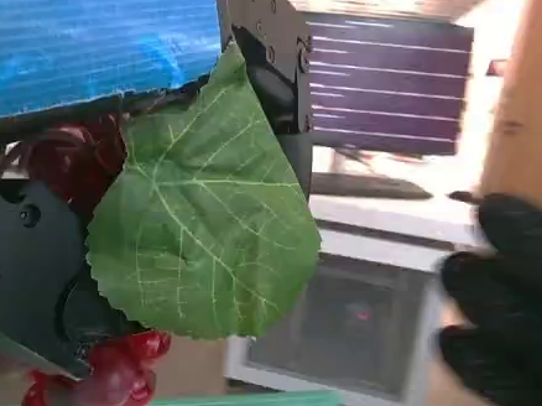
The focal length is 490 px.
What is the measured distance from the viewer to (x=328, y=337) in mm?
1479

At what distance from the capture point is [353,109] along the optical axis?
144.0cm

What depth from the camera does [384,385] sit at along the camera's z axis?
1.507 metres

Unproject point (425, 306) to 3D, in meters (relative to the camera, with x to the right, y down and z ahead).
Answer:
(0.432, 0.290, 1.434)

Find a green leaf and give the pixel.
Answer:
[203,209]

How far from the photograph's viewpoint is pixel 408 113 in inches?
57.22

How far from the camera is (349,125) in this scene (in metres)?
1.459

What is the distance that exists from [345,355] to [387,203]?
1.562ft

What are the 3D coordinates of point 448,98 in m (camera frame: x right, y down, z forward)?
(0.514, -0.306, 1.447)

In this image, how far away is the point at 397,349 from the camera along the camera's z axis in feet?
4.849

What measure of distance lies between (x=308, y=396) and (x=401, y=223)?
863mm

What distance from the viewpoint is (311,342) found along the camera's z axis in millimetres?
1483

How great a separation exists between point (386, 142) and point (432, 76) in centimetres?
22.8

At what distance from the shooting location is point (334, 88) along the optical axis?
55.71 inches
